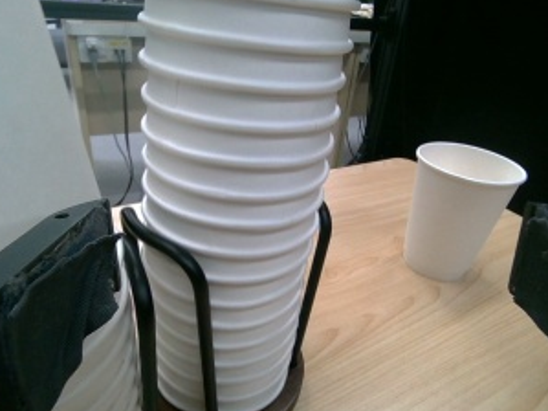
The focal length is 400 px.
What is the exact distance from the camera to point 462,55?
4.136 ft

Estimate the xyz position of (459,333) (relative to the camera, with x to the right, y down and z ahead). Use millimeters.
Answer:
(148, 102, 317)

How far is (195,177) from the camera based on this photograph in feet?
0.508

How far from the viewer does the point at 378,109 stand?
5.075 ft

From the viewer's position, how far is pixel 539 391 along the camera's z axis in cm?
27.4

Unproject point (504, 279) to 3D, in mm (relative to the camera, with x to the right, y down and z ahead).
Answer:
(224, 72, 384)

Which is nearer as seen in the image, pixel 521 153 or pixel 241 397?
pixel 241 397

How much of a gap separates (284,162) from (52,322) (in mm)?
102

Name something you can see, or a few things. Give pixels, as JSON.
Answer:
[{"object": "black wire holder", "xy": [200, 309]}]

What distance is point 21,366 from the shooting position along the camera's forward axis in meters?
0.061

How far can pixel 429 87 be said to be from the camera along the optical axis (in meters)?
1.392

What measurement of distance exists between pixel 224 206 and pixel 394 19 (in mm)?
1490

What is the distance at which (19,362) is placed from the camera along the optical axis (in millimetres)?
60

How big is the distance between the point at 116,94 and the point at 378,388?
1.433 meters

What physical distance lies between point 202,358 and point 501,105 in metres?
1.286

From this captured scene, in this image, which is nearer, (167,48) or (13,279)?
(13,279)

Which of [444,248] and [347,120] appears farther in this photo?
[347,120]

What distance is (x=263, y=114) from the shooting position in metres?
0.143
